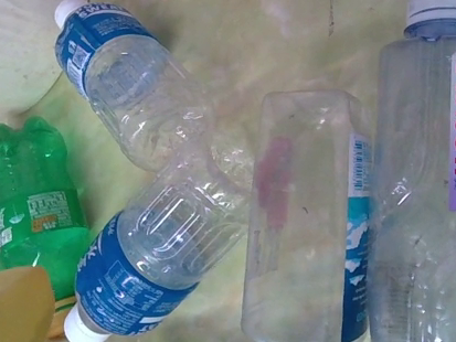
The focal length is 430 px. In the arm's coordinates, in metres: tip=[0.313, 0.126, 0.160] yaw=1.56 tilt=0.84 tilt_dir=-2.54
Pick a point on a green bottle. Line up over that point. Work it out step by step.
Green bottle: at (39, 218)
Spot straight below the gripper: (393, 248)
Error right in the picture ≈ -0.242 m
Error up in the picture ≈ 0.013 m
Picture right, in the arm's axes = (cos(yaw), sin(yaw)) = (cos(1.56), sin(1.56)) = (0.011, 1.000)
Picture up, in the arm's axes = (-sin(yaw), cos(yaw)) = (-1.000, 0.011)
Move = error right × picture right + error up × picture up = -0.242 × (0.011, 1.000) + 0.013 × (-1.000, 0.011) = (-0.016, -0.242) m
New position = tip + move = (0.313, 0.126) + (-0.016, -0.242) = (0.297, -0.116) m
Length of the move = √((-0.016)² + (-0.242)²) = 0.243 m
Lined up before moving (within 0.02 m)? 0.243 ≥ 0.02, so no
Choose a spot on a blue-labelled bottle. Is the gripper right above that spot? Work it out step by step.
Blue-labelled bottle: at (155, 108)
Spot straight below the gripper: (393, 248)
Error right in the picture ≈ -0.131 m
Error up in the picture ≈ 0.076 m
Picture right, in the arm's axes = (cos(yaw), sin(yaw)) = (cos(1.56), sin(1.56)) = (0.011, 1.000)
Picture up, in the arm's axes = (-sin(yaw), cos(yaw)) = (-1.000, 0.011)
Move = error right × picture right + error up × picture up = -0.131 × (0.011, 1.000) + 0.076 × (-1.000, 0.011) = (-0.077, -0.130) m
New position = tip + move = (0.313, 0.126) + (-0.077, -0.130) = (0.236, -0.004) m
Length of the move = √((-0.077)² + (-0.130)²) = 0.151 m
Lined up (within 0.02 m)? 0.151 ≥ 0.02, so no
